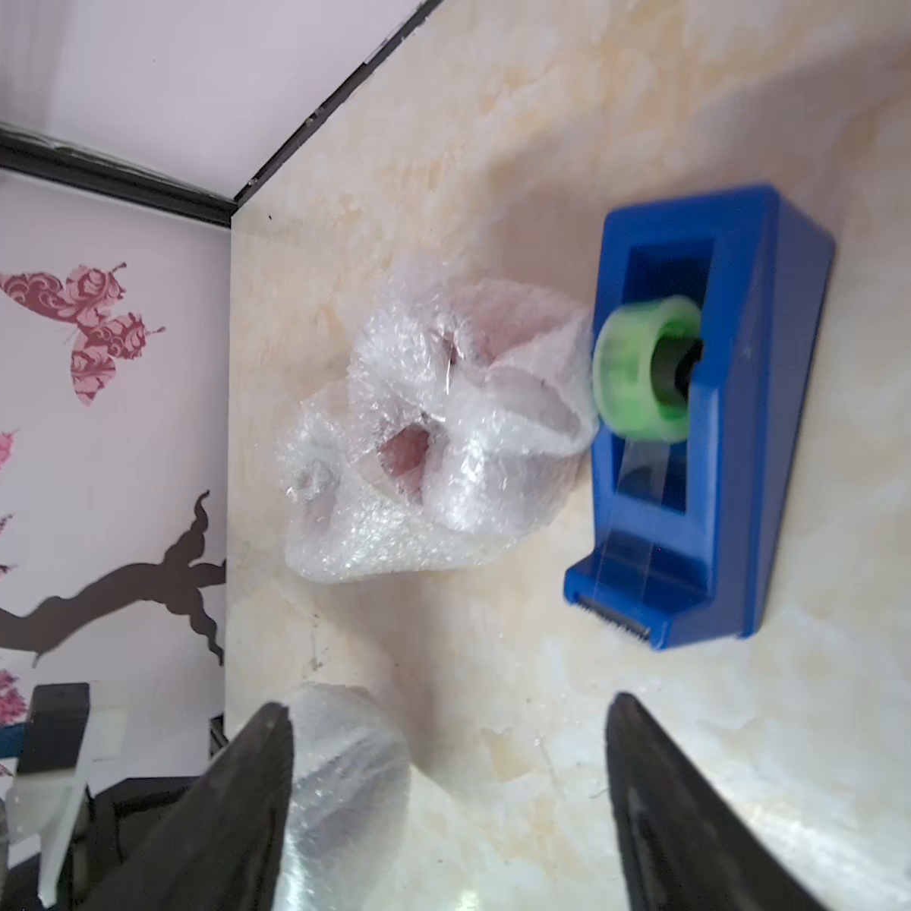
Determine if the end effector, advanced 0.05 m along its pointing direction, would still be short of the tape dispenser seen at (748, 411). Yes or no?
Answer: Yes
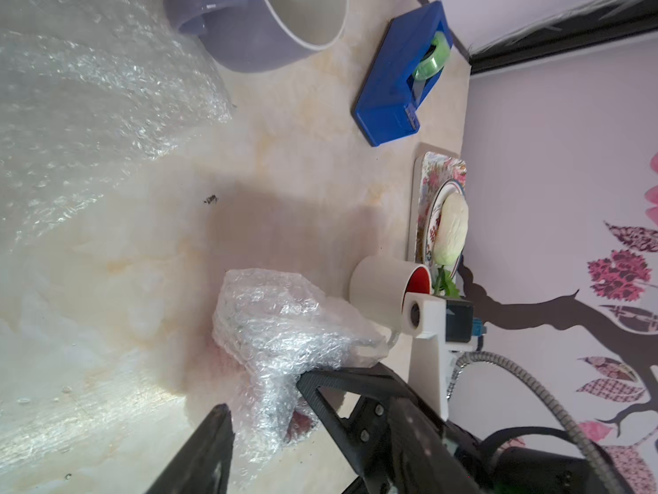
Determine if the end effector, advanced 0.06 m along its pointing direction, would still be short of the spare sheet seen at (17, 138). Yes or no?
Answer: Yes
